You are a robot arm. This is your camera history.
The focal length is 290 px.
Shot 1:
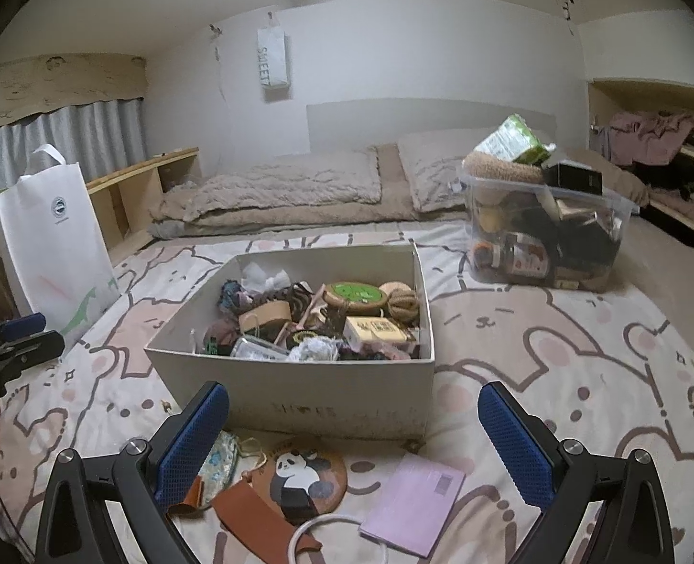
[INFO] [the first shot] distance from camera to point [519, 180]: 411 mm
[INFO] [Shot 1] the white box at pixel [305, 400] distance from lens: 254 mm
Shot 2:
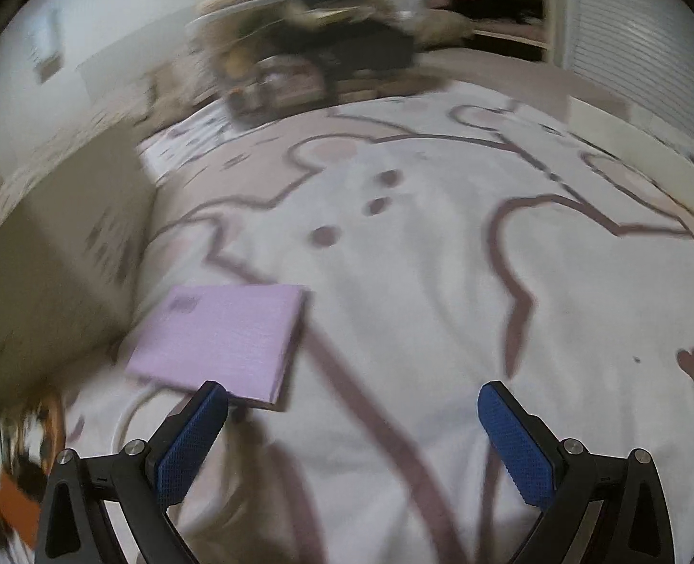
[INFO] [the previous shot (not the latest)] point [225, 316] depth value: 426 mm
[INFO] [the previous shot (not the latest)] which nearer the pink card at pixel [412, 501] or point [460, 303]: the pink card at pixel [412, 501]
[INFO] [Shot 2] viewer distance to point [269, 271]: 169 mm
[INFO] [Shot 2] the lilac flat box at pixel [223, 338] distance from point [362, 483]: 96 mm
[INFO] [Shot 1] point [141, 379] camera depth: 373 mm
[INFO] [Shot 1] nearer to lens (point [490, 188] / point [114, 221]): point [490, 188]
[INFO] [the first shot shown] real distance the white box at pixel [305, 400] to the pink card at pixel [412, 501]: 138 mm
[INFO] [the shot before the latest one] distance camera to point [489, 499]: 191 mm
